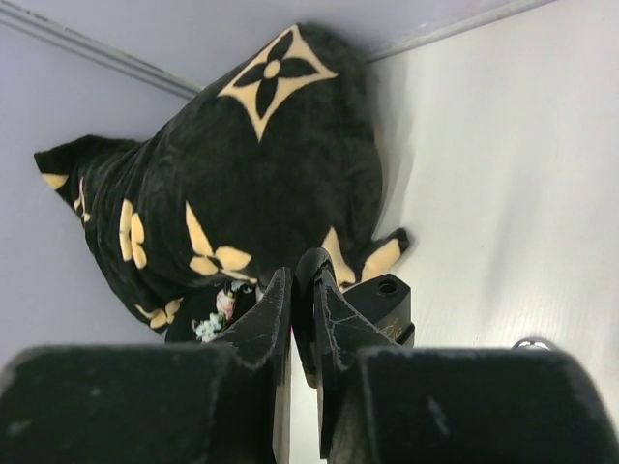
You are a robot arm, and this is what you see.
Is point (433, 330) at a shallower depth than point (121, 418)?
no

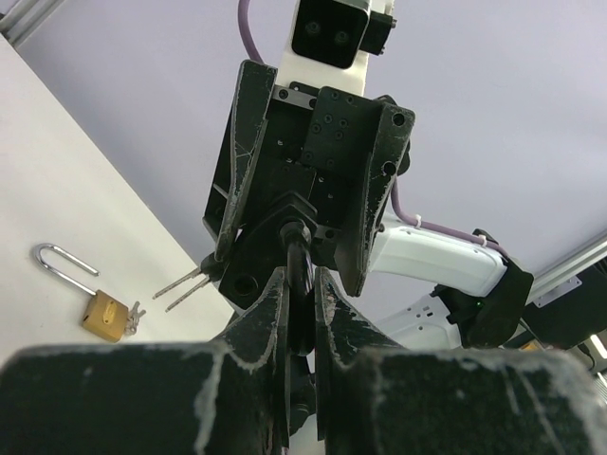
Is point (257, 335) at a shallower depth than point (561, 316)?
yes

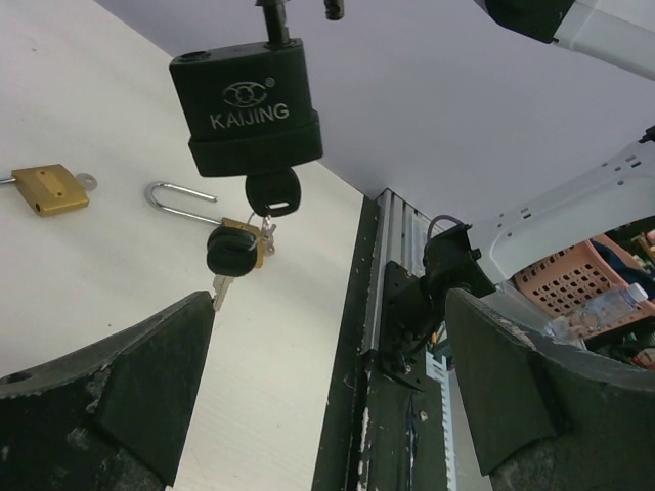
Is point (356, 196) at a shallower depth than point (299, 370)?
no

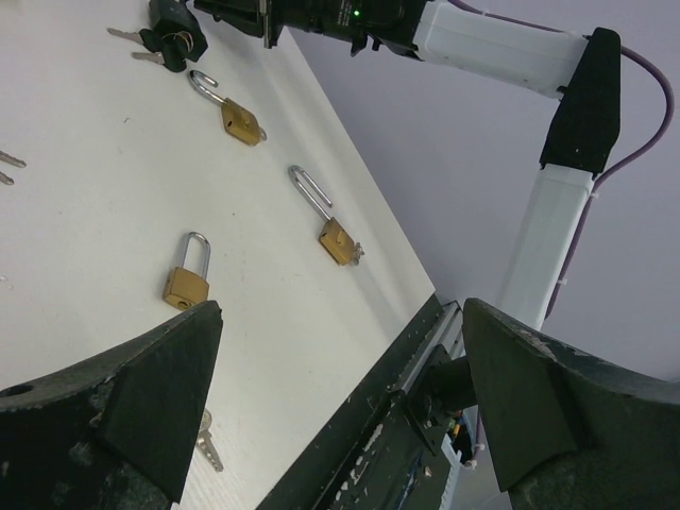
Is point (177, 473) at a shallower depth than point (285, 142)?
yes

